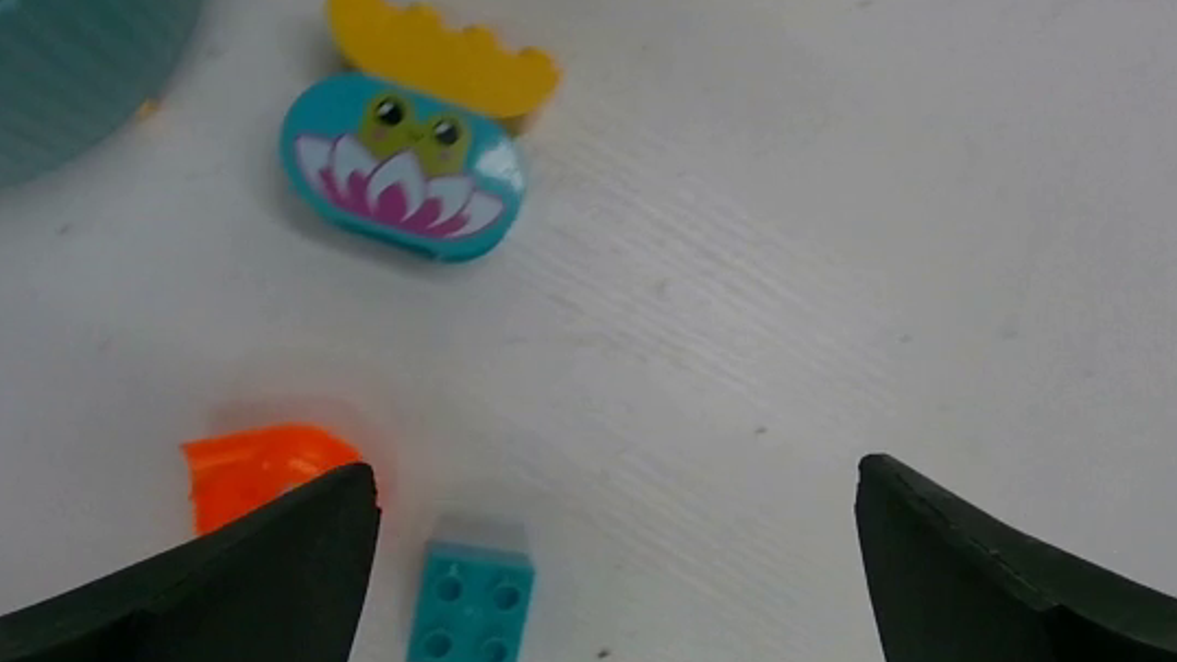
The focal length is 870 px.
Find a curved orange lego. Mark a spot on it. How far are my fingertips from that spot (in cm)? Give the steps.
Where the fingertips would meet: at (616, 478), depth ≈ 14.9 cm
Curved orange lego: at (241, 470), depth ≈ 23.0 cm
Ahead = object depth − fingertip depth = 23.0 − 14.9 = 8.1 cm
Right of the fingertips ≈ -10.3 cm
Down from the fingertips ≈ 0.9 cm
Distance = √(ahead² + right² + down²) = √(8.1² + (-10.3)² + 0.9²) = 13.1 cm
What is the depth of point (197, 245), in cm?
24.1
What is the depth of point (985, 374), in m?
0.30
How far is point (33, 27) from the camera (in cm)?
14.9
